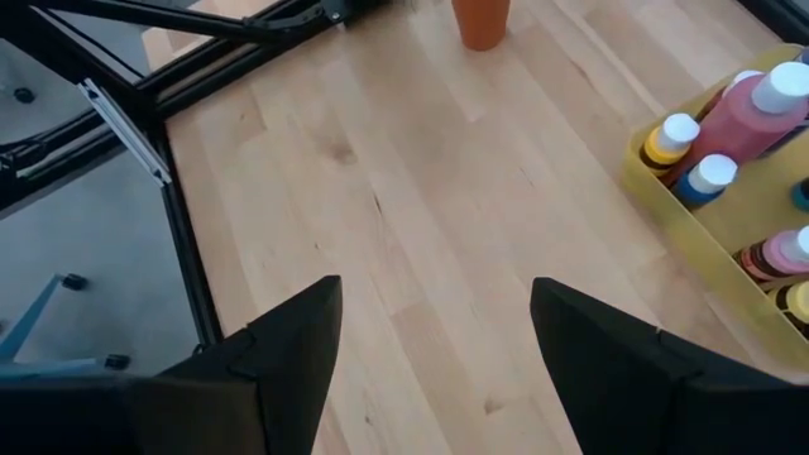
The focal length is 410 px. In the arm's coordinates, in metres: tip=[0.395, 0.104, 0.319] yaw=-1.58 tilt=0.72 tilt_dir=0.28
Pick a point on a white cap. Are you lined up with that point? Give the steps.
White cap: at (781, 89)
Where the gripper would land if lowered vertically: (492, 345)
Gap right in the image ~ 0.207 m
Gap up in the image ~ 0.158 m
Image right, in the arm's axes = (cos(yaw), sin(yaw)) = (cos(-1.58), sin(-1.58)) = (-0.009, -1.000)
Image up, in the arm's axes = (-sin(yaw), cos(yaw)) = (1.000, -0.009)
Move = gap right * image right + gap up * image up = 0.207 * (-0.009, -1.000) + 0.158 * (1.000, -0.009) = (0.156, -0.208) m
Goal = tip + move = (0.395, 0.104) + (0.156, -0.208) = (0.551, -0.104) m
Length of the move = sqrt(0.156**2 + (-0.208)**2) = 0.260 m
Lined up (within 0.02 m)? 0.260 >= 0.02, so no
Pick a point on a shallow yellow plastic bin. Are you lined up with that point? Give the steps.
Shallow yellow plastic bin: at (754, 212)
Where the gripper would land if lowered vertically: (492, 345)
Gap right in the image ~ 0.262 m
Gap up in the image ~ 0.124 m
Image right, in the arm's axes = (cos(yaw), sin(yaw)) = (cos(-1.58), sin(-1.58)) = (-0.009, -1.000)
Image up, in the arm's axes = (-sin(yaw), cos(yaw)) = (1.000, -0.009)
Move = gap right * image right + gap up * image up = 0.262 * (-0.009, -1.000) + 0.124 * (1.000, -0.009) = (0.122, -0.263) m
Goal = tip + move = (0.395, 0.104) + (0.122, -0.263) = (0.517, -0.159) m
Length of the move = sqrt(0.122**2 + (-0.263)**2) = 0.290 m
Lined up (within 0.02 m)? 0.290 >= 0.02, so no
